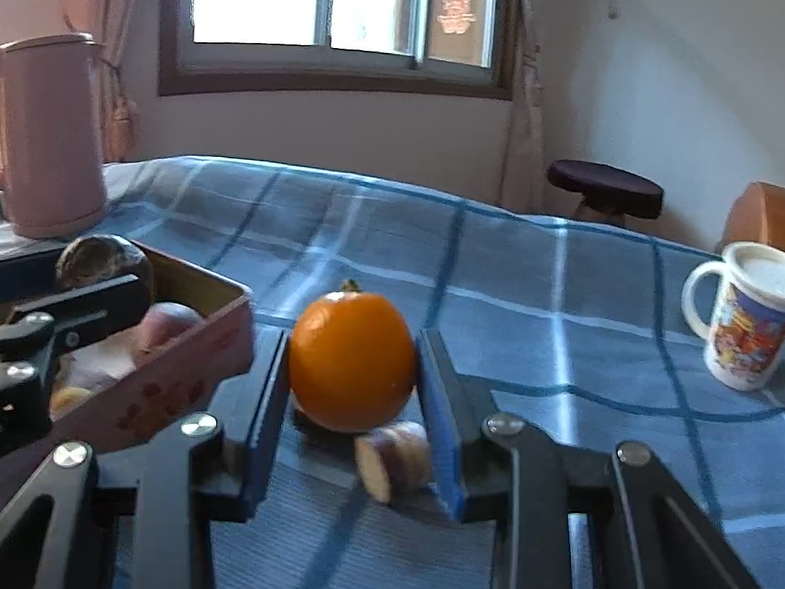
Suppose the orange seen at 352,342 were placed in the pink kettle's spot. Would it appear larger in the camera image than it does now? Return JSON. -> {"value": "no"}
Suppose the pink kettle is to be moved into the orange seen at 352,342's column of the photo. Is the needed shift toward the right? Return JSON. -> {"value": "yes"}
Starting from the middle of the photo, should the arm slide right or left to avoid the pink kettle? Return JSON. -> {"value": "right"}
